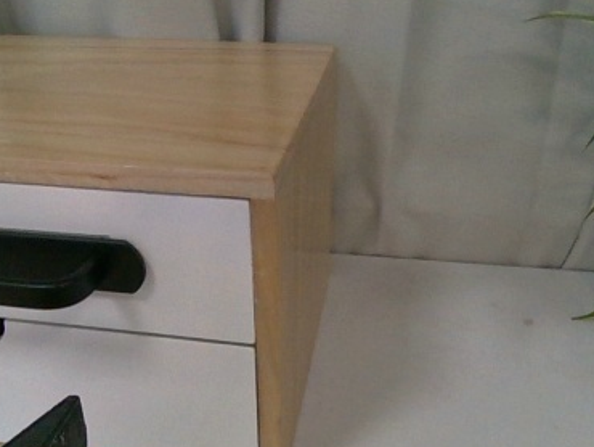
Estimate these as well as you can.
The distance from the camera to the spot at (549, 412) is 0.442 metres.
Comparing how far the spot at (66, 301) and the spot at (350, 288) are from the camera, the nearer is the spot at (66, 301).
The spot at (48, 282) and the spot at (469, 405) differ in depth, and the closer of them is the spot at (48, 282).
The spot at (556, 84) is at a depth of 0.520 metres.
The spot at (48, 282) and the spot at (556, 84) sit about 0.420 metres from each other.
